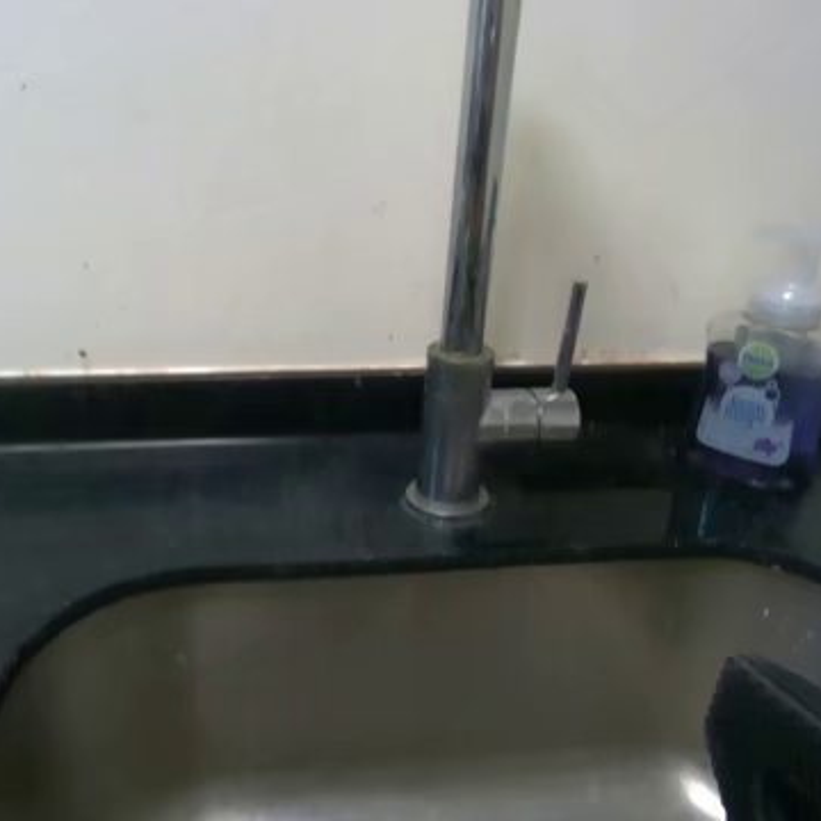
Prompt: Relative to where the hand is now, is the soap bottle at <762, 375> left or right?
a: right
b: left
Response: a: right

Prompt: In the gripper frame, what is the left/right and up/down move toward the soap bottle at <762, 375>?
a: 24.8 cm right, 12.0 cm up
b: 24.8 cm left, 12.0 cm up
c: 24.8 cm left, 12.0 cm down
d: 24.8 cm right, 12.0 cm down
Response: d: 24.8 cm right, 12.0 cm down

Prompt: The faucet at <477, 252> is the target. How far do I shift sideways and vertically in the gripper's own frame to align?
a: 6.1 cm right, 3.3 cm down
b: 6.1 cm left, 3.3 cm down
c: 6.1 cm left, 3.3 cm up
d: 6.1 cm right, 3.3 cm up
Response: a: 6.1 cm right, 3.3 cm down

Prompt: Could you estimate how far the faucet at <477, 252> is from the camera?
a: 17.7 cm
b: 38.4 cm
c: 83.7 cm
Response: b: 38.4 cm

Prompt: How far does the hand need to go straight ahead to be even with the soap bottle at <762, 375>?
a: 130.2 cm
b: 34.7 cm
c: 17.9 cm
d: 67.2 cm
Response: b: 34.7 cm

